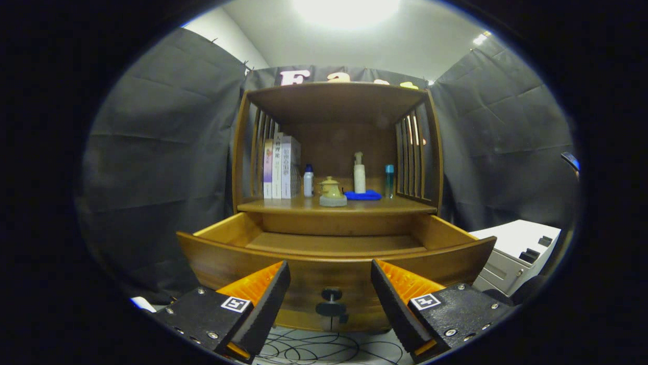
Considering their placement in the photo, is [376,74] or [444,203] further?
[376,74]

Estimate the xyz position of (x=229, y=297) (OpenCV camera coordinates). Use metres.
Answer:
(-0.056, 0.075, 0.065)

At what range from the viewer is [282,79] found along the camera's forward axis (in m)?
1.211

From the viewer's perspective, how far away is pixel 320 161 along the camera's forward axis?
748 millimetres

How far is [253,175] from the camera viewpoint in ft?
1.701

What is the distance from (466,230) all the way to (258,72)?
2.313 m

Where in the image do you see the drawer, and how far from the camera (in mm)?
(333, 257), 185 mm

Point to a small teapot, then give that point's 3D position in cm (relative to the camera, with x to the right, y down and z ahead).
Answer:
(332, 192), at (2.2, 3.0, 47.0)

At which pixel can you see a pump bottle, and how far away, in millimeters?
(360, 173), 653 millimeters

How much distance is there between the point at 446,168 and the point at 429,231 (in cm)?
108.3

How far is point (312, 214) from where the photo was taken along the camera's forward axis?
39.8 centimetres

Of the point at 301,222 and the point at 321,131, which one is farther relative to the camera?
the point at 321,131

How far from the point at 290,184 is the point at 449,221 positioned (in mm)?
1248

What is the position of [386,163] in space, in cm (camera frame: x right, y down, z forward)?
(27.9, -10.1, 73.0)

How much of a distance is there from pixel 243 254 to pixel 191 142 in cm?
93.4

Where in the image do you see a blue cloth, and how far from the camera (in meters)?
[363, 196], 0.570 meters

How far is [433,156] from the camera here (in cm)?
39.0

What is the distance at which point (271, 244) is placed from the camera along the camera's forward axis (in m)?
0.419

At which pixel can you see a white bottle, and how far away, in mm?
[308,181], 625 mm

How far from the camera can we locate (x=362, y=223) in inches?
19.66

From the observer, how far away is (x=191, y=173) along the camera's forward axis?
2.430 feet

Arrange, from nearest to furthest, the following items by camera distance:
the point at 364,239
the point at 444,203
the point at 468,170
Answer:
the point at 364,239 → the point at 468,170 → the point at 444,203

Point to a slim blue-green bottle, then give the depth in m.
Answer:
[389, 181], 0.640 m
